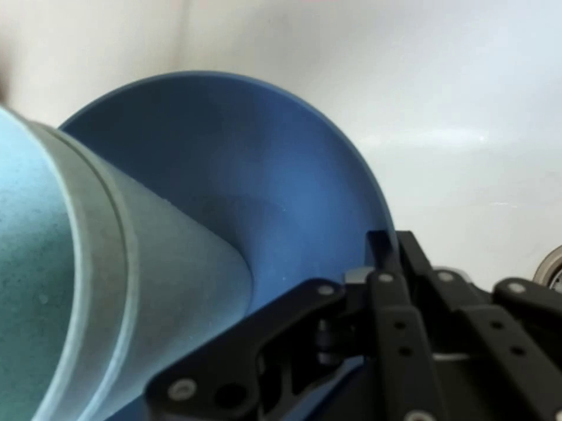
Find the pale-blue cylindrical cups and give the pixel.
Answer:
(103, 257)

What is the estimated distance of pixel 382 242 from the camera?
0.506 feet

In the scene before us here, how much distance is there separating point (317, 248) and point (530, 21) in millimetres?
333

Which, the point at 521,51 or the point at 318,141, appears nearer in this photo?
the point at 318,141

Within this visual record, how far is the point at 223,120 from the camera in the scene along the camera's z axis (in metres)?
0.197

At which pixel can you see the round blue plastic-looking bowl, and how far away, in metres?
[287,193], 0.216 metres

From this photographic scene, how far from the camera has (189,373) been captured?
0.090m

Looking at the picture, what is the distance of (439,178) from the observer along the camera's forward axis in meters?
0.413

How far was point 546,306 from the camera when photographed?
10.7 cm

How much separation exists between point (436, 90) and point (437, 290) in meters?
0.341

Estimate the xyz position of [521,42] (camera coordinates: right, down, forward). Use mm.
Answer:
(225, -158, 387)

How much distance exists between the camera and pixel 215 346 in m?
0.098

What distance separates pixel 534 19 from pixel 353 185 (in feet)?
1.082

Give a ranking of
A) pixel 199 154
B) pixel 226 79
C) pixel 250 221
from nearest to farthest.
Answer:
1. pixel 226 79
2. pixel 199 154
3. pixel 250 221

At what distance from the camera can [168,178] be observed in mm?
222

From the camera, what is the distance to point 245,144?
0.205m

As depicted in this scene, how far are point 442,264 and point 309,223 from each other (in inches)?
9.38

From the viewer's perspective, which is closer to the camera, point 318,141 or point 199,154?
point 318,141

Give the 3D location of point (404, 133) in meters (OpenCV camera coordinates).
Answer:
(0.124, -0.077, 0.423)
